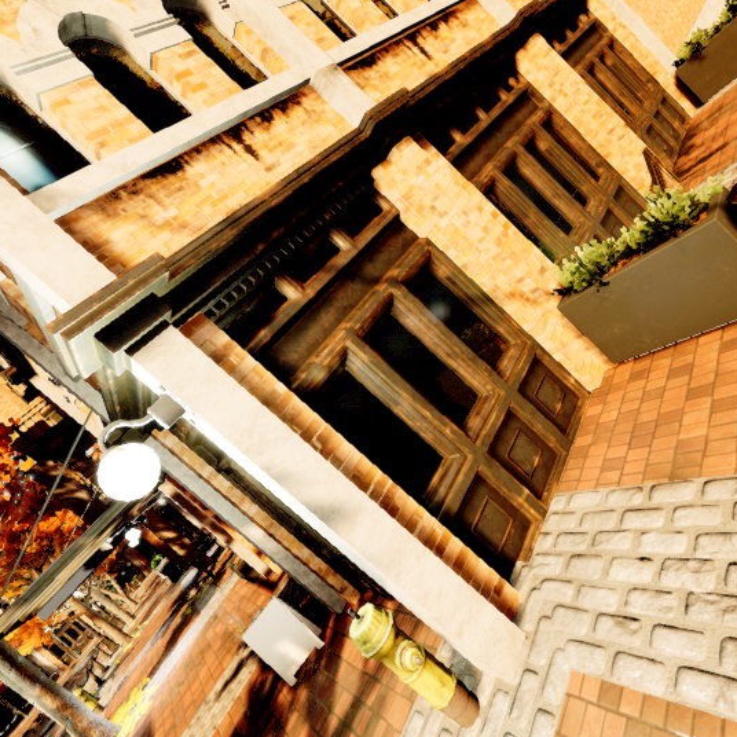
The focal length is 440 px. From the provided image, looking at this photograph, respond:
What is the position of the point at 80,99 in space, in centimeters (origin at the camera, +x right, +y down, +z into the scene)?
(-206, -193, 307)

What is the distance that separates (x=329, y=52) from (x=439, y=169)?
5.29ft

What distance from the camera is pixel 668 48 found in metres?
9.12

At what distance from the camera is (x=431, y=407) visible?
3.65 metres

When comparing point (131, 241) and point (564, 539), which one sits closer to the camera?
point (131, 241)

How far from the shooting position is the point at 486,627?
2929mm

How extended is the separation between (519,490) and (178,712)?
7530 millimetres

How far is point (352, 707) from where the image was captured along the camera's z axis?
401 cm

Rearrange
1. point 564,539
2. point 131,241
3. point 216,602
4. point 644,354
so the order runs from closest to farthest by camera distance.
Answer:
1. point 131,241
2. point 564,539
3. point 644,354
4. point 216,602

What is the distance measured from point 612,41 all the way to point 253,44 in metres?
7.92

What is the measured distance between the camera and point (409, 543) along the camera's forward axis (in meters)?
2.89

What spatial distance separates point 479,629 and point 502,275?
3.05 meters

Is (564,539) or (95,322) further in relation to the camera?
(564,539)

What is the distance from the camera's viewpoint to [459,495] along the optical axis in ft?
11.5

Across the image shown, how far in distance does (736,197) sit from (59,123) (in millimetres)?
4756

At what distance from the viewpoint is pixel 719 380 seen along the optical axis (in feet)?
10.6

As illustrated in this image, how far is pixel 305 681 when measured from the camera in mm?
4981

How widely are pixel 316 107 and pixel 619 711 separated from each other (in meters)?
4.85

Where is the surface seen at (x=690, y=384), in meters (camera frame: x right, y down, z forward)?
(2.52, 0.12, 3.44)

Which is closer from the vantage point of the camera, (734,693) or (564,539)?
(734,693)

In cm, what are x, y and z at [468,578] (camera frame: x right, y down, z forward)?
(70, 146, 316)

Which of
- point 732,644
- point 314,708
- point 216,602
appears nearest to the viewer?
point 732,644

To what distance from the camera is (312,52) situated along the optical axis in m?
4.03
